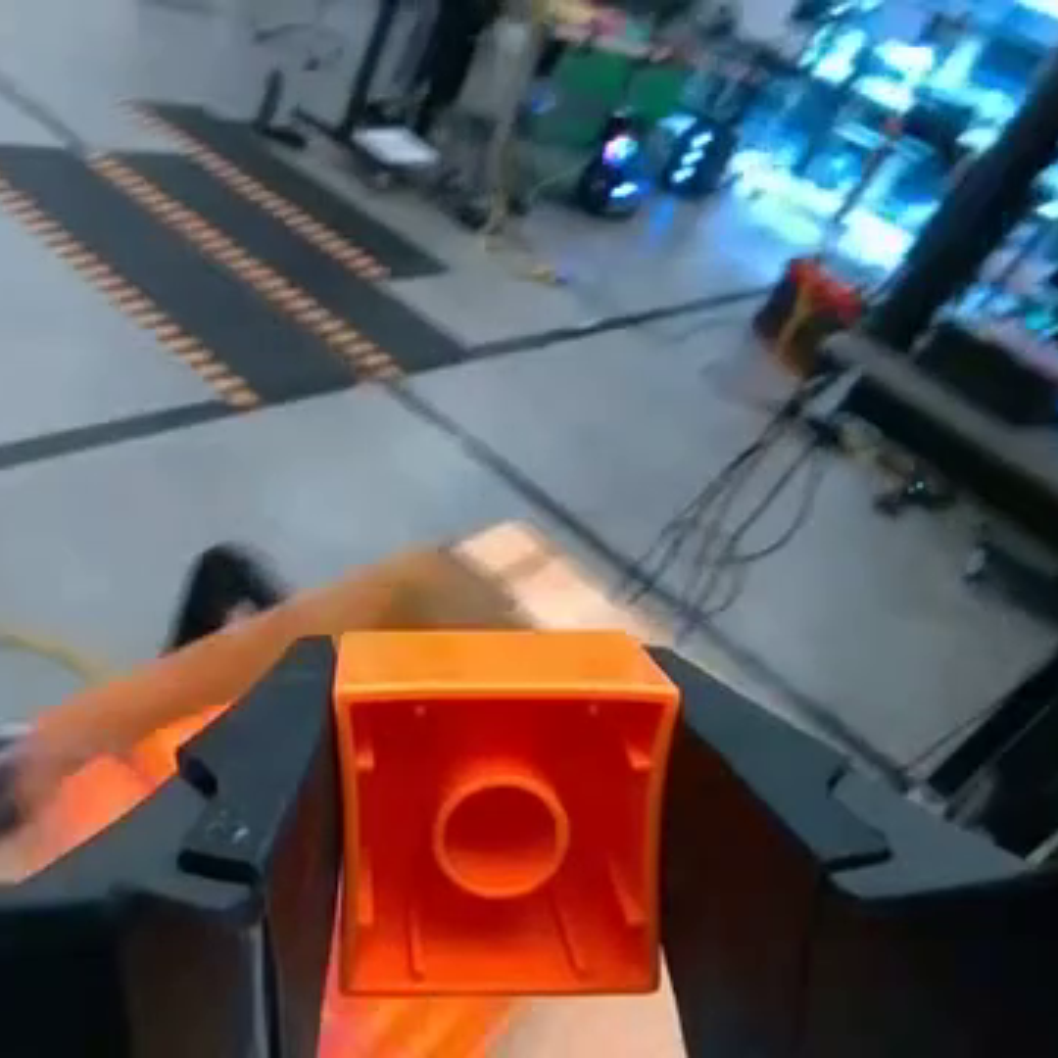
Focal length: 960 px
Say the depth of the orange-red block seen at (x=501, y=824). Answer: Maybe 8.7 centimetres.
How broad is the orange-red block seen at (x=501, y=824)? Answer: The orange-red block seen at (x=501, y=824): about 3.0 centimetres.
